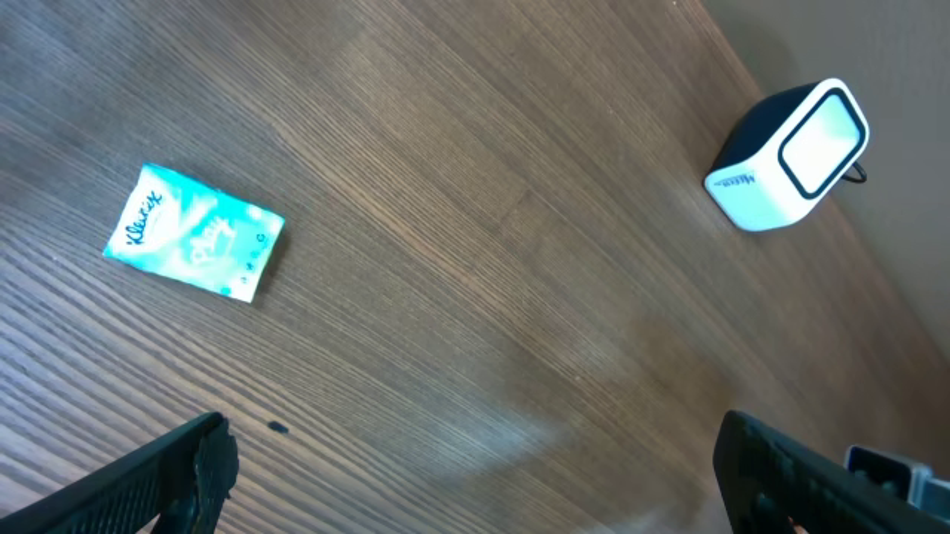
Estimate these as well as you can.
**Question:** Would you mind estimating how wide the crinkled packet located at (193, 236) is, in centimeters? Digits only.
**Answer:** 5.0

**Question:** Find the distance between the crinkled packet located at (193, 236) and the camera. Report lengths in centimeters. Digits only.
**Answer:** 25.1

